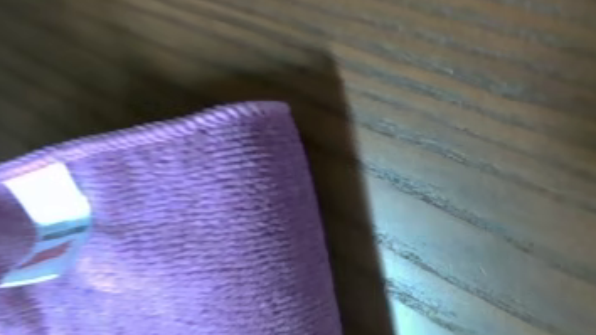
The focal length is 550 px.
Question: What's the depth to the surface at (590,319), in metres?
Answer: 0.134 metres

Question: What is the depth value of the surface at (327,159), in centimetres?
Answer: 16.2 centimetres

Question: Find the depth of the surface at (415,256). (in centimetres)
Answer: 15.4 centimetres

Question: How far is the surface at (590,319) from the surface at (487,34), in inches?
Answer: 3.0 inches

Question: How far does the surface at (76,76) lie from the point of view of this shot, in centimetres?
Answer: 20.5 centimetres

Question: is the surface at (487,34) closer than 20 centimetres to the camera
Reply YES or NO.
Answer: YES

